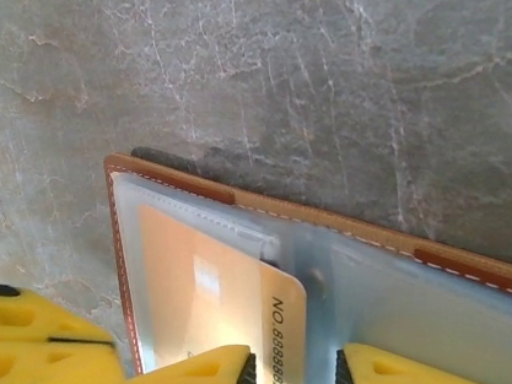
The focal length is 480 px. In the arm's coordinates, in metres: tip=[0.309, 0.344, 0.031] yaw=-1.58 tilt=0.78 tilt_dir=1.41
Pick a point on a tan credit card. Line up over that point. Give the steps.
Tan credit card: pixel (280, 324)
Going straight down, the gripper lands at: (310, 355)
Offset right in the image: about -0.009 m
Offset up in the image: about 0.003 m
Image right, in the arm's axes = (cos(yaw), sin(yaw)) = (cos(-1.58), sin(-1.58)) = (-0.009, -1.000)
Image up, in the arm's axes = (-sin(yaw), cos(yaw)) = (1.000, -0.009)
Move = offset right * image right + offset up * image up = -0.009 * (-0.009, -1.000) + 0.003 * (1.000, -0.009) = (0.003, 0.009) m
New position = tip + move = (0.309, 0.344) + (0.003, 0.009) = (0.312, 0.353) m
Distance to move = sqrt(0.003^2 + 0.009^2) = 0.009 m
Lined up before the move (within 0.02 m)? 0.009 < 0.02, so yes
